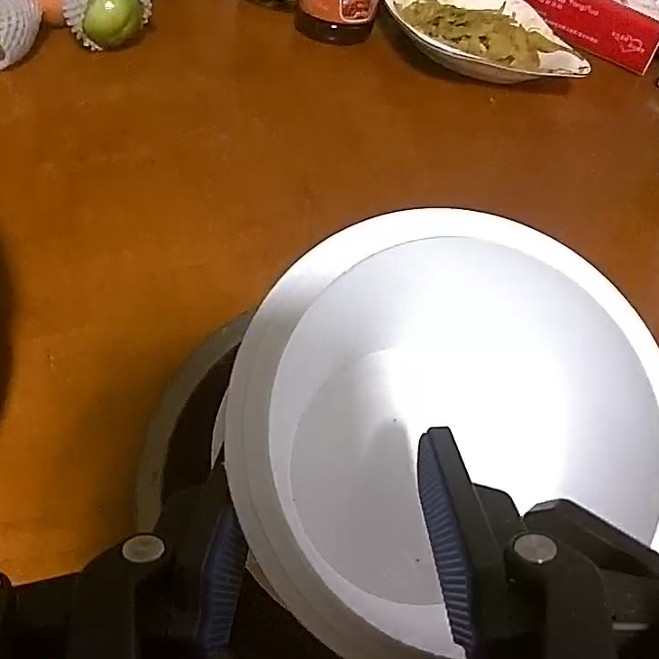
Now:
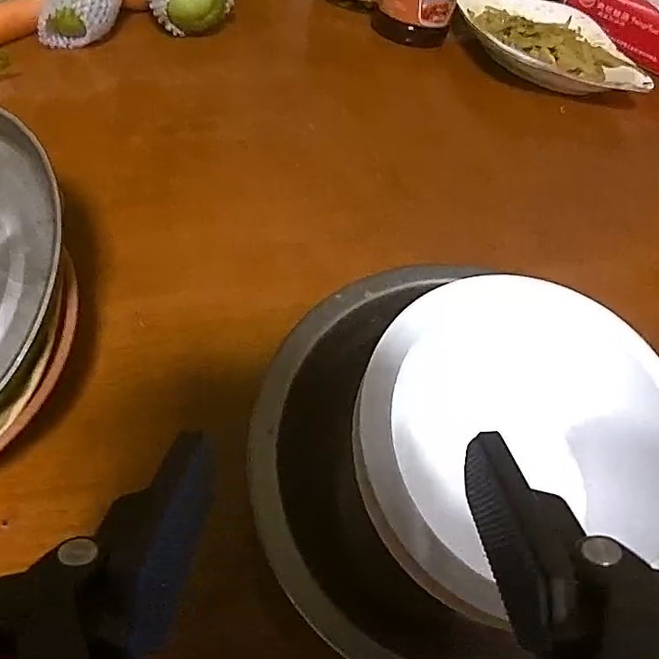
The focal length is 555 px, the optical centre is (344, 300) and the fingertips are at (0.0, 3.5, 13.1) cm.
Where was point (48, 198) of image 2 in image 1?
out of view
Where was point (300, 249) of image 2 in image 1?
[206, 273]
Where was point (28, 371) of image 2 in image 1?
out of view
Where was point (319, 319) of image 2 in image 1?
[214, 347]
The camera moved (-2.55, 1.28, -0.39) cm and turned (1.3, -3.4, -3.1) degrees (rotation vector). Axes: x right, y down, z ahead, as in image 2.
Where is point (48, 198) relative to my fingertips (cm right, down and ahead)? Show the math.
Match in image 1: out of view, so can't triangulate
Depth ≈ 16.8 cm
Right of the camera ≈ -10.1 cm
Down from the camera ≈ -3.5 cm
Offset = (right, down, depth) - fingertips = (-10.1, -3.5, 16.8) - (0.0, 3.5, 13.1) = (-10.1, -7.0, 3.7) cm
Between the fingers? no
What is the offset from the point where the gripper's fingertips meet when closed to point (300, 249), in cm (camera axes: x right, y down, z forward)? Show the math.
Match in image 1: (206, 273)
Lens distortion: small
Corrected for the turn = (206, 273) rotated by (-1.3, 3.4, 3.1) degrees = (242, 279)
Parallax in x = 242 - 300 = -58 px
Pixels from centre = 242 - 344 = -102 px
Depth = (focal length · move right - pixels from centre · move ahead) / parallax = (555 · (-2.55) - (-102) · (-0.39)) / (-58) = (-1415.25 - 39.78) / (-58) = -1455.03 / (-58) = 25.1 cm
Right of the camera = (x - centre x) · depth / focal length = (300 - 344) · 25.1 / 555 = -2.0 cm
Down from the camera = (y - centre y) · depth / focal length = (249 - 300) · 25.1 / 555 = -2.3 cm
Offset = (right, down, depth) - fingertips = (-2.0, -2.3, 25.1) - (0.0, 3.5, 13.1) = (-2.0, -5.8, 12.0) cm
Between the fingers? no
